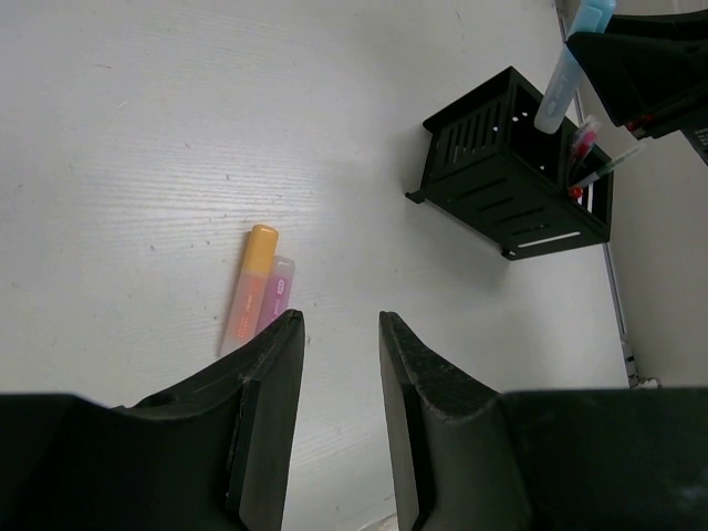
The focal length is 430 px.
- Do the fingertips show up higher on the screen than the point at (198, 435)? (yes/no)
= Yes
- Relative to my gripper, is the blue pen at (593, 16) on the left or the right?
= right
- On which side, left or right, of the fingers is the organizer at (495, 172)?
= right
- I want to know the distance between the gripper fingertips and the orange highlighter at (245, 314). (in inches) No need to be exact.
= 9
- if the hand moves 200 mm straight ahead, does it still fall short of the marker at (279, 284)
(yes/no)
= No
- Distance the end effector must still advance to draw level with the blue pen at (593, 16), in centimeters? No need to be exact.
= 26
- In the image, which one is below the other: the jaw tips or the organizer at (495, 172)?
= The jaw tips
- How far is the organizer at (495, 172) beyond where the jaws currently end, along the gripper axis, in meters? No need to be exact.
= 0.24
